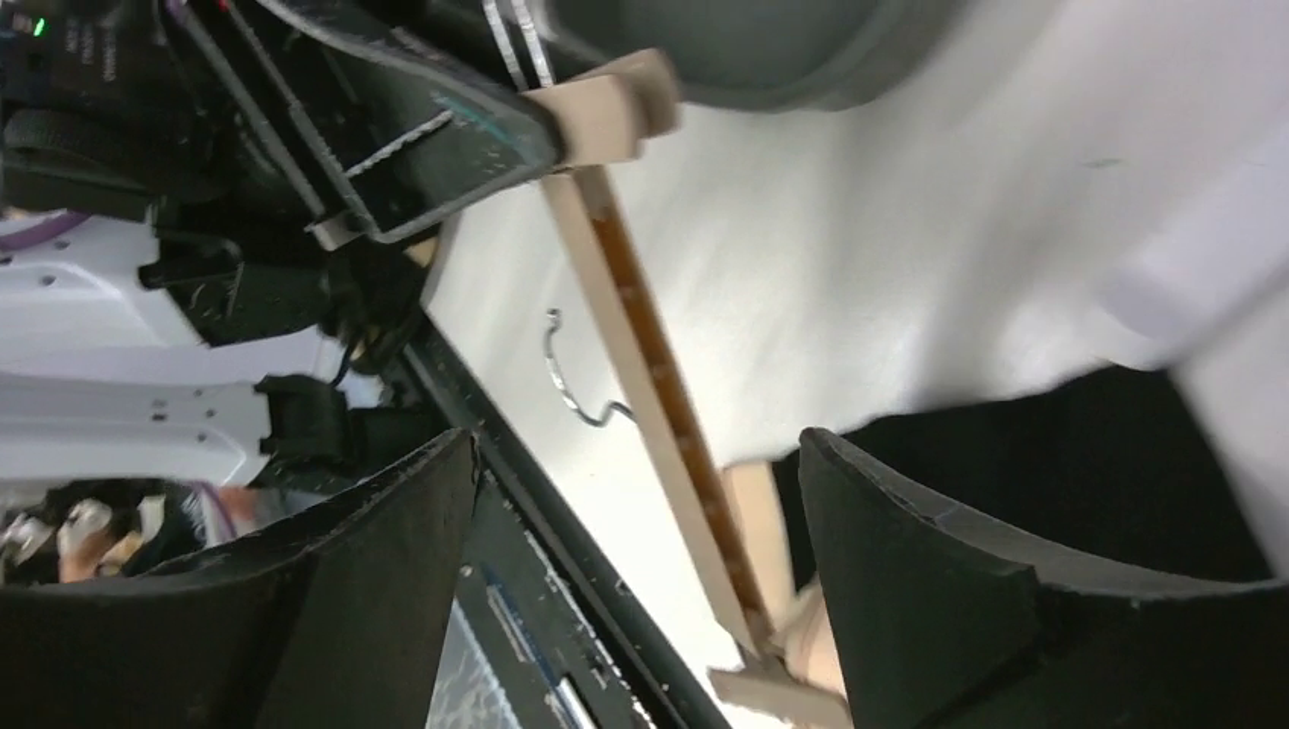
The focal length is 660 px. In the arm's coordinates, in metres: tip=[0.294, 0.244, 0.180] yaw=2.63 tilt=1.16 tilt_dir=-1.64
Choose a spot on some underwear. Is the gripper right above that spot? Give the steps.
Underwear: at (1064, 457)
Going straight down, the gripper lands at: (929, 433)
Offset right in the picture ≈ 0.048 m
Offset up in the picture ≈ -0.008 m
Picture right, in the arm's axes = (cos(yaw), sin(yaw)) = (cos(2.63), sin(2.63)) = (-0.872, 0.490)
Picture up, in the arm's axes = (-sin(yaw), cos(yaw)) = (-0.490, -0.872)
Move = offset right × picture right + offset up × picture up = 0.048 × (-0.872, 0.490) + (-0.008) × (-0.490, -0.872) = (-0.038, 0.030) m
Goal = tip + move = (0.294, 0.244) + (-0.038, 0.030) = (0.256, 0.274) m
Length of the move = √((-0.038)² + 0.030²) = 0.048 m
Lined up (within 0.02 m)? 0.048 ≥ 0.02, so no
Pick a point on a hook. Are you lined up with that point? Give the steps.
Hook: at (561, 381)
Going straight down, the gripper lands at: (929, 433)
Offset right in the picture ≈ -0.253 m
Offset up in the picture ≈ 0.034 m
Picture right, in the arm's axes = (cos(yaw), sin(yaw)) = (cos(2.63), sin(2.63)) = (-0.872, 0.490)
Picture up, in the arm's axes = (-sin(yaw), cos(yaw)) = (-0.490, -0.872)
Move = offset right × picture right + offset up × picture up = -0.253 × (-0.872, 0.490) + 0.034 × (-0.490, -0.872) = (0.204, -0.154) m
Goal = tip + move = (0.294, 0.244) + (0.204, -0.154) = (0.498, 0.090) m
Length of the move = √(0.204² + (-0.154)²) = 0.256 m
Lined up (within 0.02 m)? 0.256 ≥ 0.02, so no
